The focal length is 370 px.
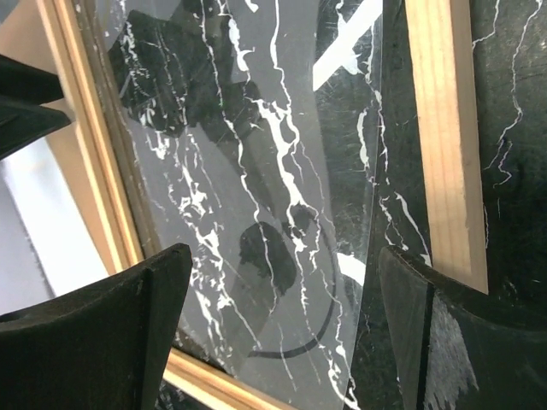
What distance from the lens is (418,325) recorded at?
0.318 feet

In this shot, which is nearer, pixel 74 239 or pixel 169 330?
pixel 169 330

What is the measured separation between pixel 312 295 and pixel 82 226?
0.363m

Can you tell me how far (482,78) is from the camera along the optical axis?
128 millimetres

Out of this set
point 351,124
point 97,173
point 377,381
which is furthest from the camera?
point 97,173

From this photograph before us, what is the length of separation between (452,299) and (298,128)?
130mm

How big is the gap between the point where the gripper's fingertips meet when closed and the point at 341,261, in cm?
6.1

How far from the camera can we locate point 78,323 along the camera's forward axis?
76 mm

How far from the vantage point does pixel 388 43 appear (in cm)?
14.9

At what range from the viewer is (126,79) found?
11.89 inches

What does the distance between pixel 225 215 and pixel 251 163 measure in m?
0.051

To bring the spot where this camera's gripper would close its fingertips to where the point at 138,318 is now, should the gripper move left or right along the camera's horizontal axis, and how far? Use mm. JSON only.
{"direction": "left", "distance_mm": 40}

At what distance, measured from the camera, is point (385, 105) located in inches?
6.17

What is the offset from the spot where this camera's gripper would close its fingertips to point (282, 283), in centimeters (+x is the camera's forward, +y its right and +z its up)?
(9.0, 0.2, -3.1)

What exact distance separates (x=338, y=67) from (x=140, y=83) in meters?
0.181

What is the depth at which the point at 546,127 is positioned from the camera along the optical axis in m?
0.118

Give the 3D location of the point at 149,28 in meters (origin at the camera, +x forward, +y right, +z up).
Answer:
(0.262, -0.085, 0.122)

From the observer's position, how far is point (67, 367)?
72mm

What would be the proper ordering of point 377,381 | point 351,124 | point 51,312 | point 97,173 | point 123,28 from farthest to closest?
point 97,173 > point 123,28 > point 377,381 > point 351,124 > point 51,312

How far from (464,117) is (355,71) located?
2.23 inches

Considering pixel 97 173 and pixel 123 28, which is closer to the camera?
pixel 123 28

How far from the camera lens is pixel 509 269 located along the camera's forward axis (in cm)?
13.9

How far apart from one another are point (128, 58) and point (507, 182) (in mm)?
275

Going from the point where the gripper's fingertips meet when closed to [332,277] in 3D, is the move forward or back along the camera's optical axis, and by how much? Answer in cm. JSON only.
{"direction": "forward", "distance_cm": 5.7}

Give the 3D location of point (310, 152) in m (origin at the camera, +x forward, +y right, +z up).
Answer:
(0.193, 0.020, 0.027)

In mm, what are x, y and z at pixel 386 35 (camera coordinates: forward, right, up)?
(149, 47, 70)

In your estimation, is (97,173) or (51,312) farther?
(97,173)
